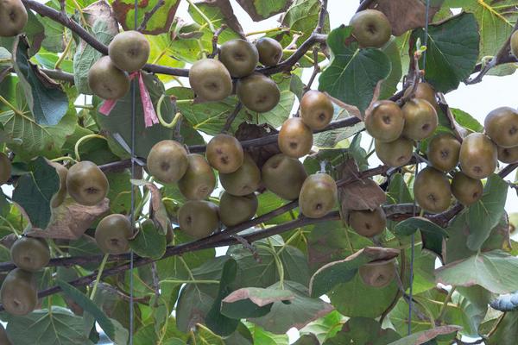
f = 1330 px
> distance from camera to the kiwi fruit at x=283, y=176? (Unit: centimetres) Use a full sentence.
The kiwi fruit at x=283, y=176 is at a depth of 159.9 centimetres.
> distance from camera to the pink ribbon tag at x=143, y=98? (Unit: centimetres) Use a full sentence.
The pink ribbon tag at x=143, y=98 is at a depth of 159.4 centimetres.
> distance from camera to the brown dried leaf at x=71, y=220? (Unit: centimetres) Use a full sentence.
The brown dried leaf at x=71, y=220 is at a depth of 167.7 centimetres.
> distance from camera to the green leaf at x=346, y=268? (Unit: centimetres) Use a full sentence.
The green leaf at x=346, y=268 is at a depth of 156.4 centimetres.
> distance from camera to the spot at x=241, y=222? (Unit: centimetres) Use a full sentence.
The spot at x=241, y=222 is at a depth of 166.5 centimetres.
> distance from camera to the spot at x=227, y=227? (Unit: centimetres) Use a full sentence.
The spot at x=227, y=227 is at a depth of 168.2 centimetres.
